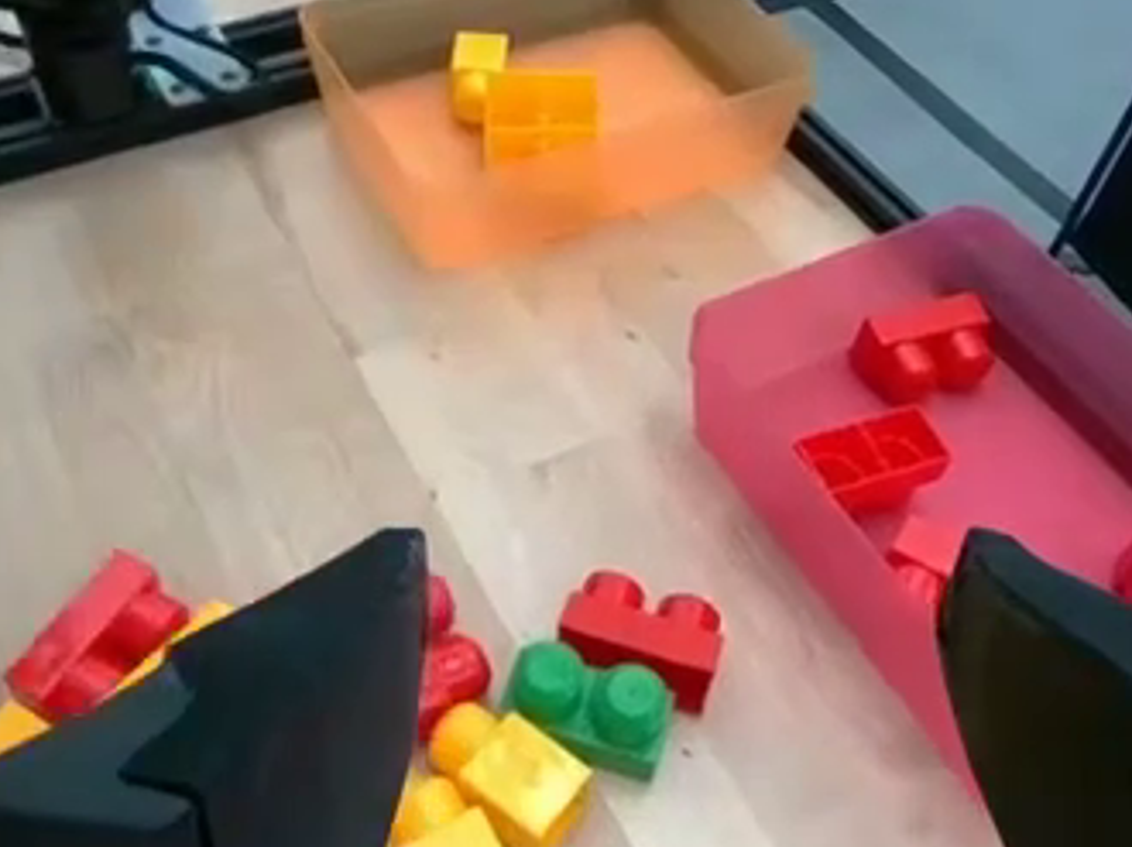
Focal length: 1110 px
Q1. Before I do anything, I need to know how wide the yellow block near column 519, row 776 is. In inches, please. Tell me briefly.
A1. Best guess: 1.3in.

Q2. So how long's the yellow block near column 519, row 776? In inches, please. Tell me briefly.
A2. About 2.3in.

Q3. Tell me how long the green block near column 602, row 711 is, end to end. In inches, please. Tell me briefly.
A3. 2.4in or so.

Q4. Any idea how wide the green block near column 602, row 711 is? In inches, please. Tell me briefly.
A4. It's about 1.2in across.

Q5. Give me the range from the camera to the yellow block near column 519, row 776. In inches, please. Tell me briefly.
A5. Roughly 15.4in from the viewpoint.

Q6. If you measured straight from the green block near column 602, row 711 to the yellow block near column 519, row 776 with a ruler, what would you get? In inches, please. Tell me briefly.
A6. They're about 1.5in apart.

